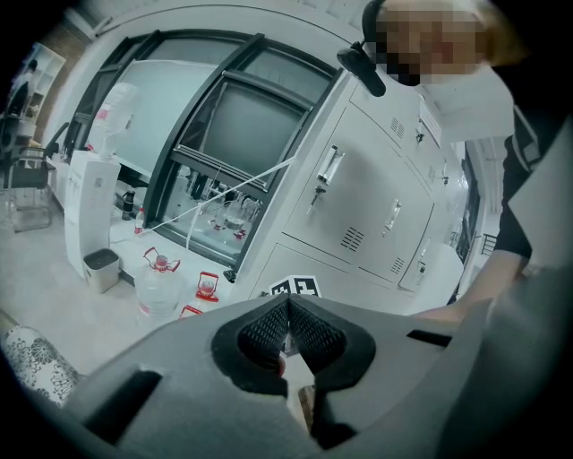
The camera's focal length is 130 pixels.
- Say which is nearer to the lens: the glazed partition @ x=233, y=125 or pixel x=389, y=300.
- Pixel x=389, y=300, I think.
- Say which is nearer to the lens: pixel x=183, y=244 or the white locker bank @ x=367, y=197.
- The white locker bank @ x=367, y=197, I think.
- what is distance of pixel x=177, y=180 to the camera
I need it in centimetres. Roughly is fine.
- 107 cm.
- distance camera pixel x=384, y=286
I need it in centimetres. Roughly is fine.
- About 47 cm from the camera.
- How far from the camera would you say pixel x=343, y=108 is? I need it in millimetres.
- Maybe 306 mm.
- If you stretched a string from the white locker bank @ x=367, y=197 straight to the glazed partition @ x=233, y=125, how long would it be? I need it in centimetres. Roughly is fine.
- About 123 cm, straight-line.
